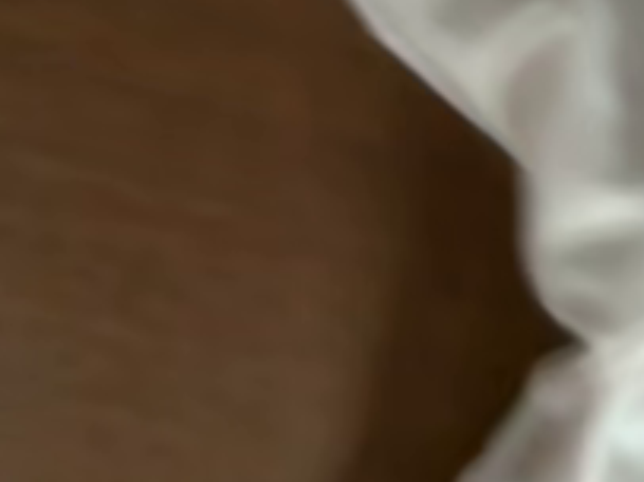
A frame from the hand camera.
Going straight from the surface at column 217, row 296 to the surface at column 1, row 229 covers 4.4 cm.
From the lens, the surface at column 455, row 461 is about 21.2 cm away.
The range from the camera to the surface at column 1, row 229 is 19.9 cm.
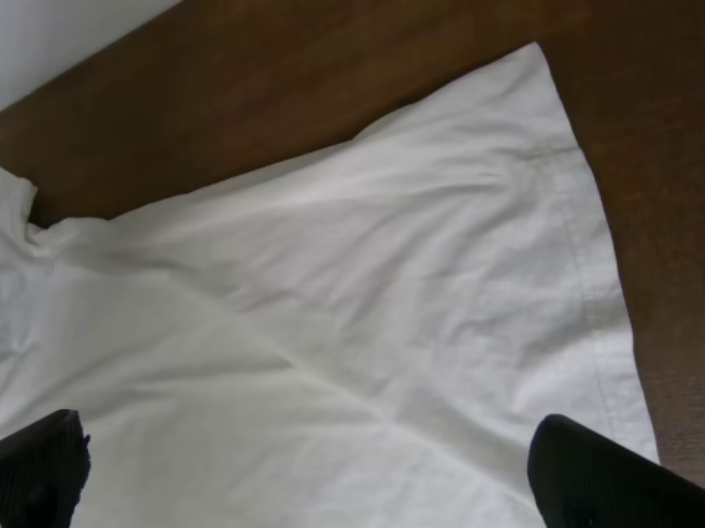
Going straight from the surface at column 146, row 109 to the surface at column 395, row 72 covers 21.2 cm.
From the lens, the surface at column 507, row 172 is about 29.7 cm away.
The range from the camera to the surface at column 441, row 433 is 30.5 cm.
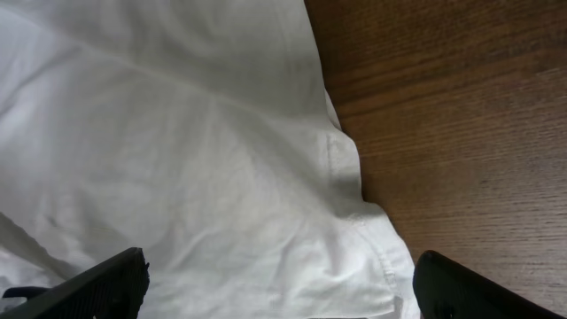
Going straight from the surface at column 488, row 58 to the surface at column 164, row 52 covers 22.0 cm.
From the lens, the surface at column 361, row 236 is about 17.6 cm away.
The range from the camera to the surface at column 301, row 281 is 21.9 cm.
